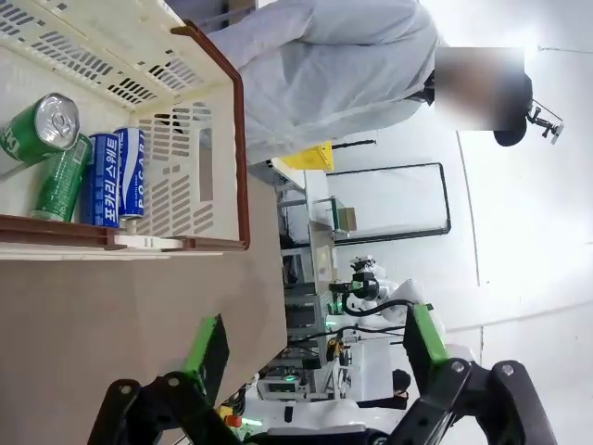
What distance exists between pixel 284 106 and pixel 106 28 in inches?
19.69

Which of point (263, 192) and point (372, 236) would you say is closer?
point (263, 192)

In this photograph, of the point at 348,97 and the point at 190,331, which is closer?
the point at 190,331

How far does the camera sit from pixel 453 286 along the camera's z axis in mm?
3980

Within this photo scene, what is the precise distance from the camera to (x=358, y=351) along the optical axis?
284.5 cm

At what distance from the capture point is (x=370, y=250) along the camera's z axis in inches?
169.19

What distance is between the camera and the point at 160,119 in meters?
0.473

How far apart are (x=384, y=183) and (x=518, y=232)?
6.475ft

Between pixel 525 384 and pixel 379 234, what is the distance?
4289 mm

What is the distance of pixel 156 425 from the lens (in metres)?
0.093

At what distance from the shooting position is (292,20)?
570 mm

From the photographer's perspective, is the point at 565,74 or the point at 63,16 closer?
the point at 63,16

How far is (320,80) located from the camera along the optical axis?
0.689 metres

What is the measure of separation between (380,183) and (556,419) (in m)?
4.366

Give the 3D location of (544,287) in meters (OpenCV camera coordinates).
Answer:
(3.304, 0.805, 3.611)

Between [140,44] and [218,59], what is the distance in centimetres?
10.2

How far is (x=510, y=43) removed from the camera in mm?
3361

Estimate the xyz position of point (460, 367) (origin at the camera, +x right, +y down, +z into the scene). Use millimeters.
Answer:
(53, 46, 95)

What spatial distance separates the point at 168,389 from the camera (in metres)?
0.095

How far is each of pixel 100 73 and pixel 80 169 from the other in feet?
0.463

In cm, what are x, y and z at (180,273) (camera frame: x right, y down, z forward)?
(-22.5, 8.5, 60.6)

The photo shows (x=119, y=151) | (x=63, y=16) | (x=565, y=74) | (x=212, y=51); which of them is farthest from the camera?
(x=565, y=74)

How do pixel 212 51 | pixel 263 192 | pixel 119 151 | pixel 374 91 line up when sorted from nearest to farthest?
pixel 212 51 < pixel 119 151 < pixel 374 91 < pixel 263 192
